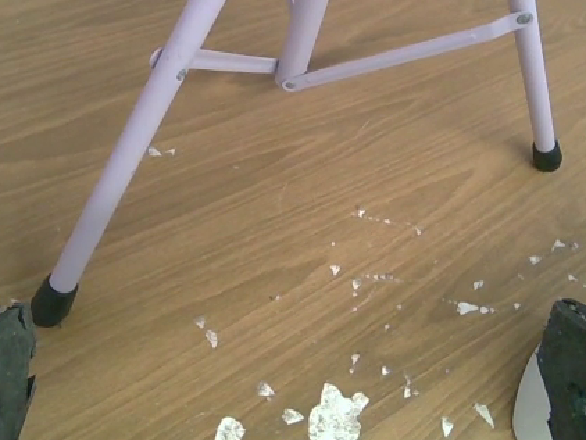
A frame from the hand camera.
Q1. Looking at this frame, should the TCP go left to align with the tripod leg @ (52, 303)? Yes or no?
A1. Yes

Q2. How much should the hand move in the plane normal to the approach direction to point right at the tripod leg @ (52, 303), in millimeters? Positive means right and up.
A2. [-115, -118]

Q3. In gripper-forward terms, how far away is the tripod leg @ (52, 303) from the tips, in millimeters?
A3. 138

